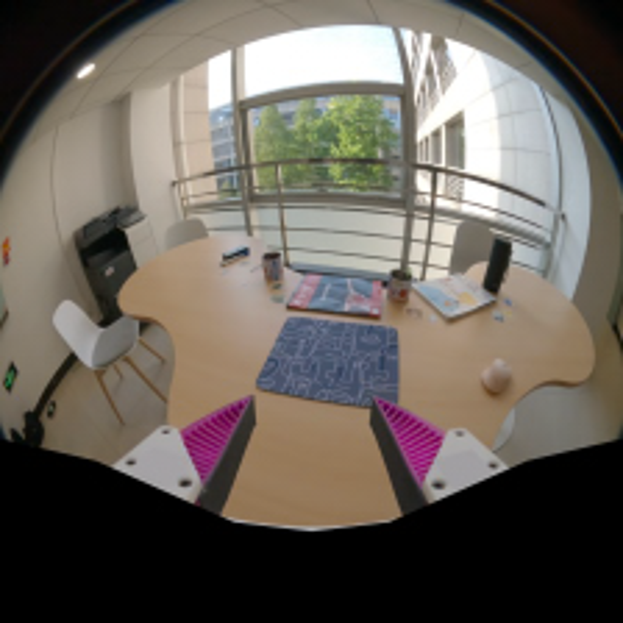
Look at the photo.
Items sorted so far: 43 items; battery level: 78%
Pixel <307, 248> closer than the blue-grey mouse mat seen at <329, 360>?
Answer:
no
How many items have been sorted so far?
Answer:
So far, 43 items have been sorted.
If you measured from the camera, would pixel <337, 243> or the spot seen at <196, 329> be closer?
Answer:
the spot seen at <196, 329>
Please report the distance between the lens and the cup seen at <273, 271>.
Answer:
about 0.850 m
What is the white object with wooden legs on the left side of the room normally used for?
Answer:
Sitting on
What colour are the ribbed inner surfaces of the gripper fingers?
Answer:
Bright pink or magenta
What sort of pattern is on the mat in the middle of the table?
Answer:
It has light line drawings on a dark blue-grey background.
